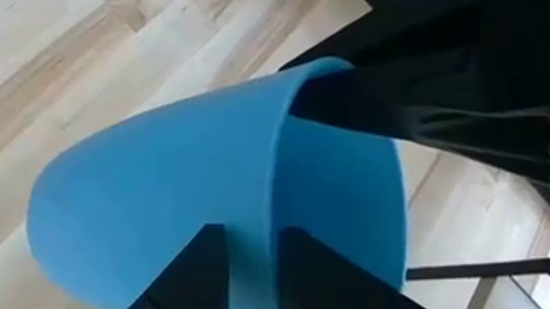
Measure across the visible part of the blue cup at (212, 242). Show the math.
Physical size ≈ 10.5 cm
Opposite edges: (63, 287), (404, 186)
Apparent size = √((404 - 63)² + (287 - 186)²) = 356 px
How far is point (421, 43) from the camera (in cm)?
13.5
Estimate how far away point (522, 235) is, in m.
0.54
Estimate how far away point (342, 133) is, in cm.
16.6
